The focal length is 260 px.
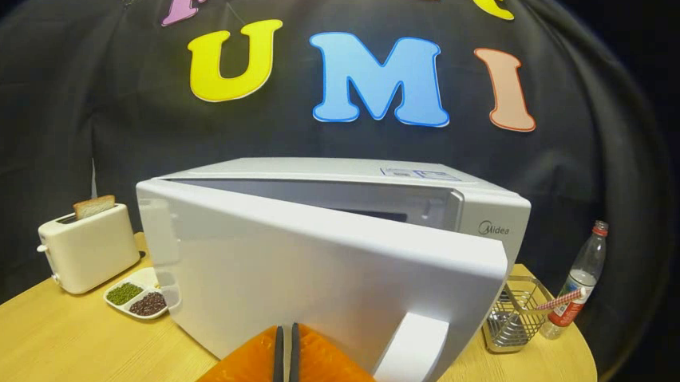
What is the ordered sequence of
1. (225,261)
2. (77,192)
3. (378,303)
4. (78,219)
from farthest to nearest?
(77,192), (78,219), (225,261), (378,303)

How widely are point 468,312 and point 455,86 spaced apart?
2.107 ft

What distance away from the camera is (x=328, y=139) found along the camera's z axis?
61.8 cm

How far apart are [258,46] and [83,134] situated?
0.679 metres

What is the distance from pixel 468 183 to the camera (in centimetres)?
21.5

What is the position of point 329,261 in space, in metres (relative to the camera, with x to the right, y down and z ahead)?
(-0.004, 0.037, 0.114)

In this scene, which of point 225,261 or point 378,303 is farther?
point 225,261

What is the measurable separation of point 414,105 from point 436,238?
559 mm

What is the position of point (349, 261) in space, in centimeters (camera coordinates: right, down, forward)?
(0.5, 3.5, 11.0)

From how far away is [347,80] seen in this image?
589mm

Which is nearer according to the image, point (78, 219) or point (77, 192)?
point (78, 219)

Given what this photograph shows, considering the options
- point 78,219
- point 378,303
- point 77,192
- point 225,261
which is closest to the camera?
point 378,303

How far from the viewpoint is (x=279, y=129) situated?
62.1 cm

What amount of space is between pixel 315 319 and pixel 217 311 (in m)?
0.107

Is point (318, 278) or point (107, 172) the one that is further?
point (107, 172)

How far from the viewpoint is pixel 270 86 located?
605 mm

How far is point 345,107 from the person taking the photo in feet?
1.970

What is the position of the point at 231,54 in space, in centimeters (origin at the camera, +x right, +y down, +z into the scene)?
(-27.4, -45.7, 59.8)

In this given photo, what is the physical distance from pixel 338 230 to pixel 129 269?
561 millimetres

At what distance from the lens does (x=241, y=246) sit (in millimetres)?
140

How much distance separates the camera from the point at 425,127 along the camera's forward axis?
23.14 inches

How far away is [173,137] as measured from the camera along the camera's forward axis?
624 millimetres

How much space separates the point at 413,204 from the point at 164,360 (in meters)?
0.350
